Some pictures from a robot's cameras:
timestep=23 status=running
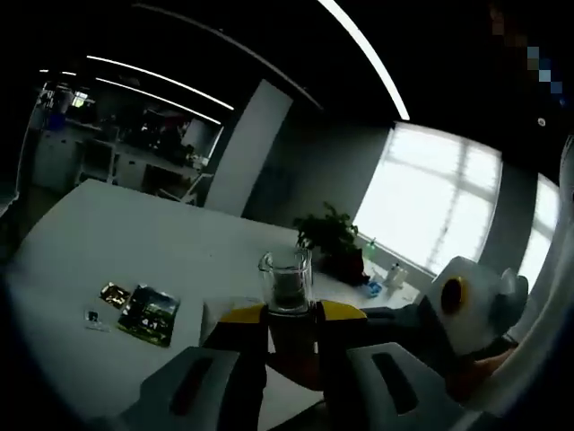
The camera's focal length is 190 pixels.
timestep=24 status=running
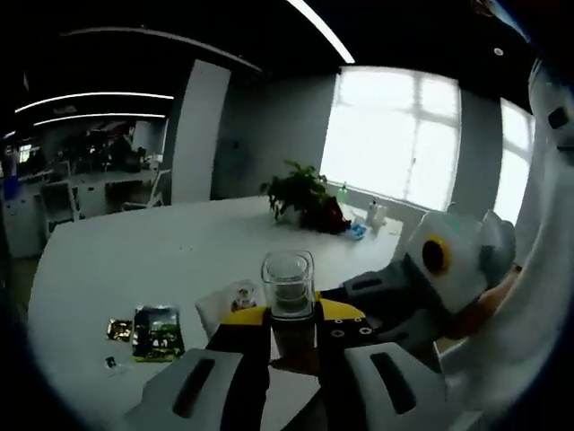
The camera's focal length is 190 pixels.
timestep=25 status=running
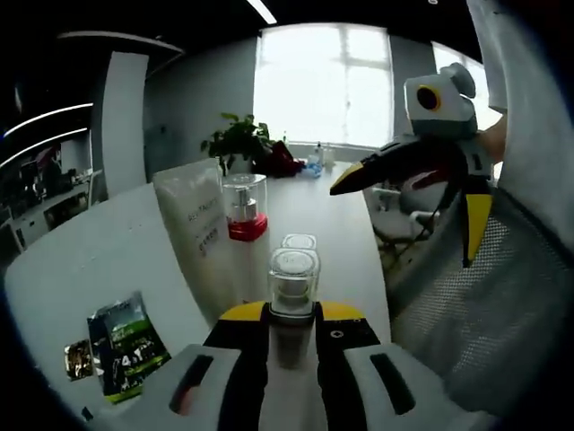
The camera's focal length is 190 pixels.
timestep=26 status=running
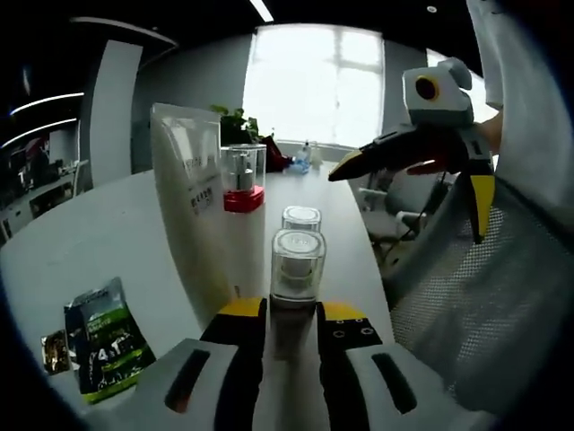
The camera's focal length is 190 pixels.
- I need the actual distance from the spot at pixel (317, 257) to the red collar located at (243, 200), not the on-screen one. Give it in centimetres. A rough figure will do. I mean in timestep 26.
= 7
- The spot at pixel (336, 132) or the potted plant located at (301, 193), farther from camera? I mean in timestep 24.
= spot at pixel (336, 132)
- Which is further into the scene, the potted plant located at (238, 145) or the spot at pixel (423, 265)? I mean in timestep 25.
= potted plant located at (238, 145)
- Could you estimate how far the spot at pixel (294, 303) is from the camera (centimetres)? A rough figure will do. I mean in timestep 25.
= 10
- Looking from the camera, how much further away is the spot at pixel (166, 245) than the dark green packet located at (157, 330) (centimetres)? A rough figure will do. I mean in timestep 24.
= 34
